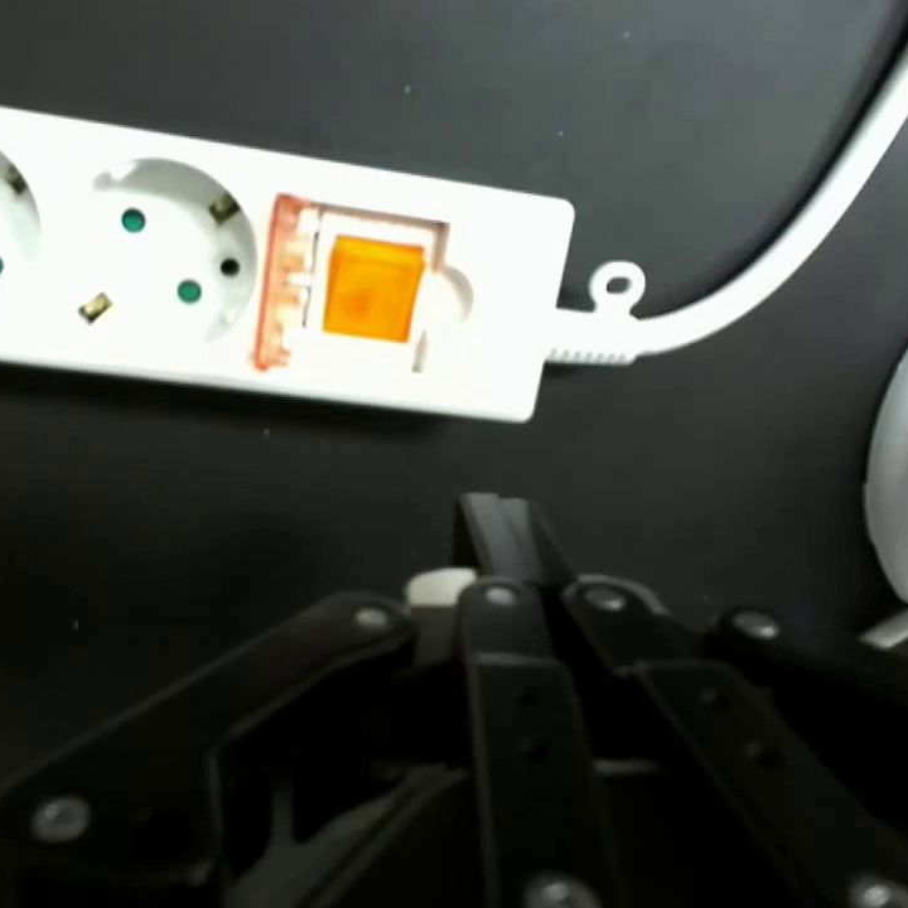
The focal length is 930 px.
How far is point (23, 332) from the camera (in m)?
0.20
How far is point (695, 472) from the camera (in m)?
0.26
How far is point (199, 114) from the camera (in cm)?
21.5
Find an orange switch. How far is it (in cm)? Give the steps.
Pixel: (377, 269)
Edge pixels: (367, 337), (380, 242)
Size in the image = √((380 − 367)² + (337 − 242)²) = 96 px
True size ≈ 2.0 cm
Distance = focal length × true size / size in the image = 930 × 2.0 / 96 = 19.4 cm
